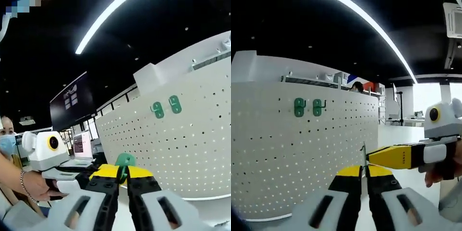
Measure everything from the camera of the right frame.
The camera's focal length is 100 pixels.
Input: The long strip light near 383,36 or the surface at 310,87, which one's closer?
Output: The surface at 310,87.
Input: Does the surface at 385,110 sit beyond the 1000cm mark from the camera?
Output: No.
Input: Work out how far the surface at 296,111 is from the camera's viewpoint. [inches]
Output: 8.7in.
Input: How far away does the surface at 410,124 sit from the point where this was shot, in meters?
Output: 3.279m.
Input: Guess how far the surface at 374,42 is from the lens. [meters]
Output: 2.146m.
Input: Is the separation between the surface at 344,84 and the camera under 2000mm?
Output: No.
